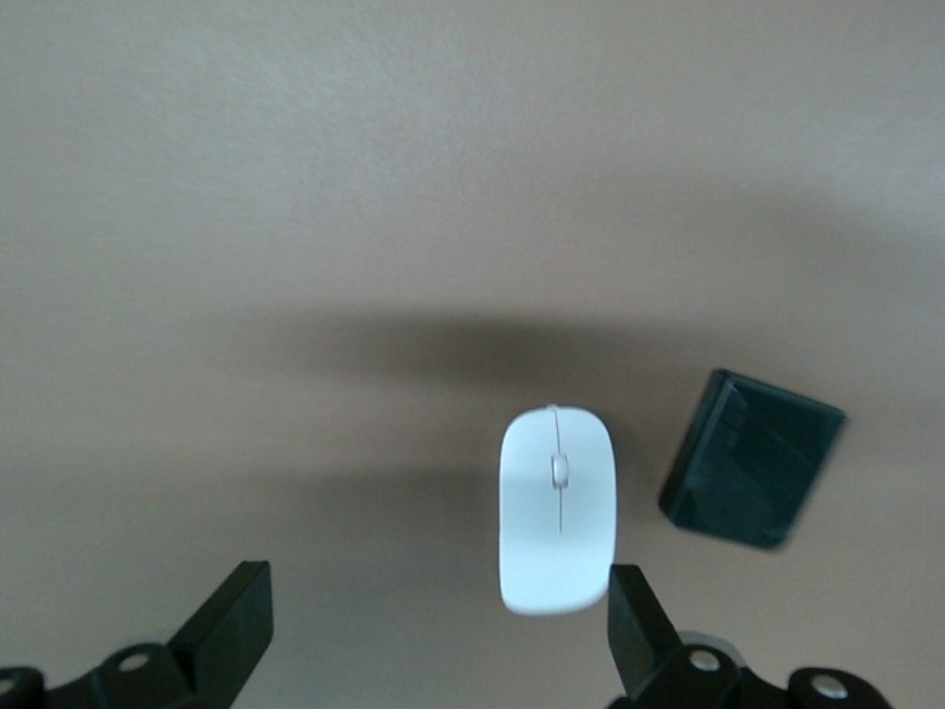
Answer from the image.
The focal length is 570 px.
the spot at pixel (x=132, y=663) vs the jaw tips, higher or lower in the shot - Lower
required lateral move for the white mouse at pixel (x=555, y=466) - Right
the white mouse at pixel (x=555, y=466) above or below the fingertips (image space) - Above
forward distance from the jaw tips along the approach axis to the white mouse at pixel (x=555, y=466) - 11.3 cm
